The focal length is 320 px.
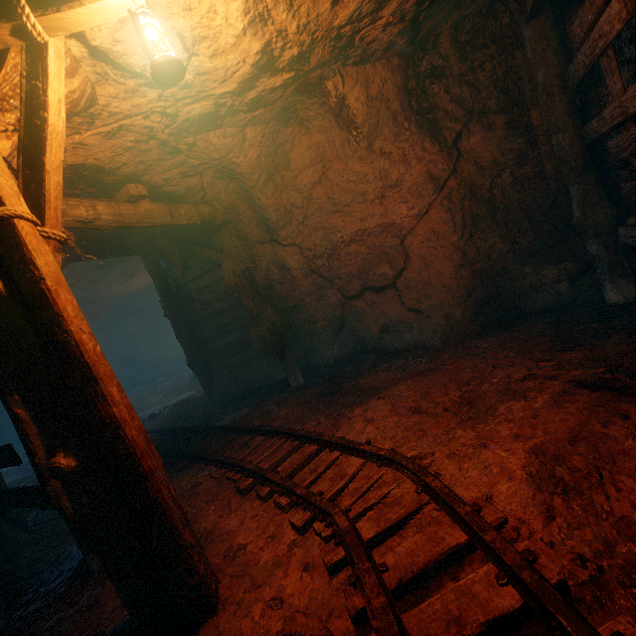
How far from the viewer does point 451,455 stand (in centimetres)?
258

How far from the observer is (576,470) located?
2062 millimetres

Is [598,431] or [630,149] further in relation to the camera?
[630,149]

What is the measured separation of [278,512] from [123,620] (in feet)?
4.50

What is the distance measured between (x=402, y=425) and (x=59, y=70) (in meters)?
4.13

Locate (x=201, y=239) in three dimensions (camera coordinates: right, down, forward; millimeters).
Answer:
(-2751, -1838, 7492)

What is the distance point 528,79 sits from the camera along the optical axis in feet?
14.9

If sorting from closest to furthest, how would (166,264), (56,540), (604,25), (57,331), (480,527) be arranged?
(480,527)
(57,331)
(604,25)
(56,540)
(166,264)

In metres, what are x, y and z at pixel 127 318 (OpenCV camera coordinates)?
(-13.01, 0.03, 21.73)

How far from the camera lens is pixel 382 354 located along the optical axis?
651cm

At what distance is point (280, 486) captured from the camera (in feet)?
10.6

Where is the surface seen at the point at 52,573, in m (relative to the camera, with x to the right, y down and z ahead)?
(-2.99, 2.88, 3.58)

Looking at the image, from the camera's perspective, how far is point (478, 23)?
4535 mm

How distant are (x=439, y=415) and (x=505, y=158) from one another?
412 centimetres

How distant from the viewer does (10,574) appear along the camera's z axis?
372cm

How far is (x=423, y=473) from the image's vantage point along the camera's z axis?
2.48m

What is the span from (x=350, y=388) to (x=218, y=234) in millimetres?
4099

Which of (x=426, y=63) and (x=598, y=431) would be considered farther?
(x=426, y=63)

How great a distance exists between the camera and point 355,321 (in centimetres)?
679

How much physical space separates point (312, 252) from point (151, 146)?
320 cm

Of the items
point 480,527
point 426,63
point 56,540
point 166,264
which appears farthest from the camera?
point 166,264

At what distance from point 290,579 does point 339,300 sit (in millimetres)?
5128

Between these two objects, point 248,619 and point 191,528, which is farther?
point 191,528
